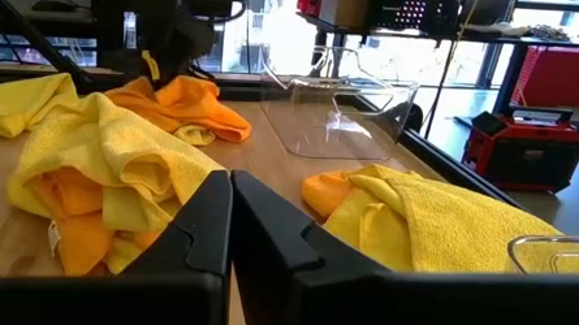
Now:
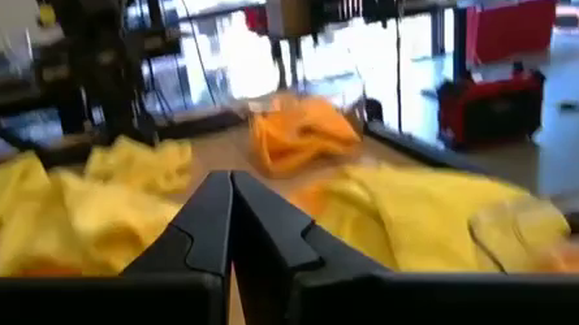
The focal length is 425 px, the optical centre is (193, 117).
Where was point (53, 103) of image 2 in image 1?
[94, 33]
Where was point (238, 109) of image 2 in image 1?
[279, 80]
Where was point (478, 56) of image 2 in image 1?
[524, 98]
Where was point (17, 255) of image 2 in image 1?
[44, 161]
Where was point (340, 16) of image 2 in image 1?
[396, 20]
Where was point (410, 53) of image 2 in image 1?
[454, 78]
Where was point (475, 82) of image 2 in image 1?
[514, 121]
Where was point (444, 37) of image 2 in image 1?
[495, 70]
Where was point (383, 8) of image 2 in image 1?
[442, 24]
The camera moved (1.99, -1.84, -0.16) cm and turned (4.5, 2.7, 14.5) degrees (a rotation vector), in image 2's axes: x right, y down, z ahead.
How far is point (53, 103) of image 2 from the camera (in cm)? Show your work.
In image 1: (94, 33)
Lens distortion: small
Corrected for the turn = (94, 33) rotated by (-4.5, -2.7, -14.5) degrees = (60, 96)
Disparity in x = 60 - 53 = 7 px, too small to triangulate
Depth ~ 107.8 cm
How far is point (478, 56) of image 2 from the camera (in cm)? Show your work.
In image 1: (524, 98)
Lens distortion: small
Corrected for the turn = (524, 98) rotated by (-4.5, -2.7, -14.5) degrees = (480, 55)
Disparity in x = 480 - 478 = 2 px, too small to triangulate
Depth ~ 327.5 cm
